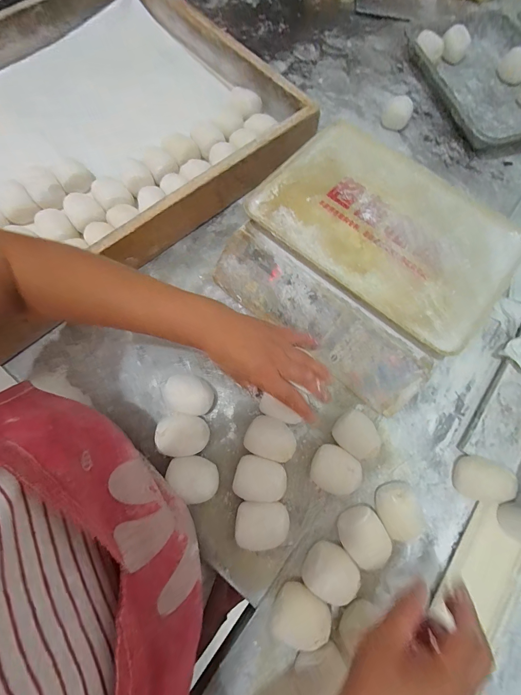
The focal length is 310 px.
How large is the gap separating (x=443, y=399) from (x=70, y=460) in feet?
1.51

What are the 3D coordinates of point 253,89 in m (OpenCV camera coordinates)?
(-0.012, -0.487, 0.576)

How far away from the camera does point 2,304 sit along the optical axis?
275mm

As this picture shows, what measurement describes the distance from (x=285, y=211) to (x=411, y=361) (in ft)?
0.85

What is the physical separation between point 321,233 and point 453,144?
42.4 cm

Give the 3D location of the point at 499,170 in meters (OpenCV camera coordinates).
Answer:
(0.454, -0.336, 0.569)

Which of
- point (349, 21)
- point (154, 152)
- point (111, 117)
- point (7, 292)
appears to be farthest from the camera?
point (349, 21)

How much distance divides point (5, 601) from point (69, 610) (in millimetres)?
40

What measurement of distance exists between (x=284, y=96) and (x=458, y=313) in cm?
47.2

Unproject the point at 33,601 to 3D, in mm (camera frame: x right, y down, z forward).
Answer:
(-139, 156, 198)

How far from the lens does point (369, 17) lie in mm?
709

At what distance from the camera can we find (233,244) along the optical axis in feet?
1.48

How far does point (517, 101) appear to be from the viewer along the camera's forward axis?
63.2 centimetres

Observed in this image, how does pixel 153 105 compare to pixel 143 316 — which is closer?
pixel 143 316

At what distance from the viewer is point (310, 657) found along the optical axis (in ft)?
1.10

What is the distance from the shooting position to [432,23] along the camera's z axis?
63.6 centimetres

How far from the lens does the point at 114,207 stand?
1.601 feet

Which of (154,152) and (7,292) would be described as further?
(154,152)

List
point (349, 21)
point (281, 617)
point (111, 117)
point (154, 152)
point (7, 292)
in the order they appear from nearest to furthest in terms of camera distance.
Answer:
point (7, 292) → point (281, 617) → point (154, 152) → point (111, 117) → point (349, 21)

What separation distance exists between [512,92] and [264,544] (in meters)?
0.98

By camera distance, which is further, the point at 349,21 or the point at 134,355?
the point at 349,21

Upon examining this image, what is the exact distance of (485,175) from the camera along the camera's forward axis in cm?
56.3

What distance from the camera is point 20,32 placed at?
23.03 inches
